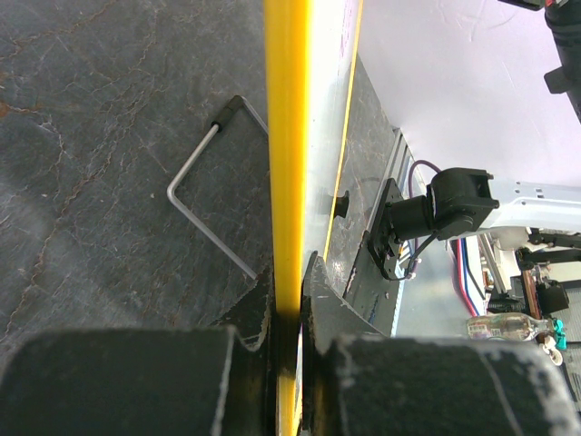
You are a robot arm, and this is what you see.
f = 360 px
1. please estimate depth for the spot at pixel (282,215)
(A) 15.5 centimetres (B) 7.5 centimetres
(B)
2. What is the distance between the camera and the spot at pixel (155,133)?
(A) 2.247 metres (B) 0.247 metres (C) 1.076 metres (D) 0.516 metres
(B)
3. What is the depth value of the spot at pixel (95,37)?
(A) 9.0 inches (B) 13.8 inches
(A)
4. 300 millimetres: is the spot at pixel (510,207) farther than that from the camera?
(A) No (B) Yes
(B)
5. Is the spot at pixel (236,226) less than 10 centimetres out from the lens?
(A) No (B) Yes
(A)
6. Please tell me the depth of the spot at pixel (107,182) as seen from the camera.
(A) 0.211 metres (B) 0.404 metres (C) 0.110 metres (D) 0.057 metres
(A)
